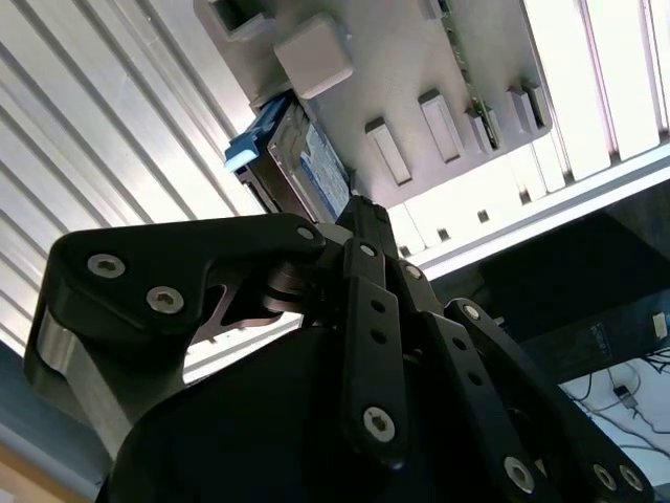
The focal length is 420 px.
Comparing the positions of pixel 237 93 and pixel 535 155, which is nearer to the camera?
pixel 237 93

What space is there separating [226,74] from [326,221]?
17.8cm

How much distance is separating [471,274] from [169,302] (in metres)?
1.417

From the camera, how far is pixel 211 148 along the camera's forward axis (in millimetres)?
356

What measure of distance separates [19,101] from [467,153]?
0.372 metres

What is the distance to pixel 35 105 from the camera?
339 millimetres

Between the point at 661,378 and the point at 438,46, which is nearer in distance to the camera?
the point at 438,46

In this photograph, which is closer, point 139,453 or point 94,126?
point 139,453

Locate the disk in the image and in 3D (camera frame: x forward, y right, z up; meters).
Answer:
(306, 157), at (0.249, -0.017, 0.055)

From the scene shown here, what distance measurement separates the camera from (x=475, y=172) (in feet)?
1.189

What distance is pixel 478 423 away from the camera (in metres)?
0.071

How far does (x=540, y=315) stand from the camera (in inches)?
43.30

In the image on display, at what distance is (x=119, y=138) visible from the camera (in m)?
0.352

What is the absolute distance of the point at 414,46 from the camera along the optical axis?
304mm

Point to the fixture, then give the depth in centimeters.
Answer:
[398, 63], 31.0 centimeters

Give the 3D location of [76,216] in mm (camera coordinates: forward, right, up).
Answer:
(390, -244, 31)

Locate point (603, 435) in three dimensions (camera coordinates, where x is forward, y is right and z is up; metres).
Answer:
(0.087, 0.057, -0.040)

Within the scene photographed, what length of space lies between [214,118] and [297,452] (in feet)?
1.067

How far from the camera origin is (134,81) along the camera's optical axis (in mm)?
328
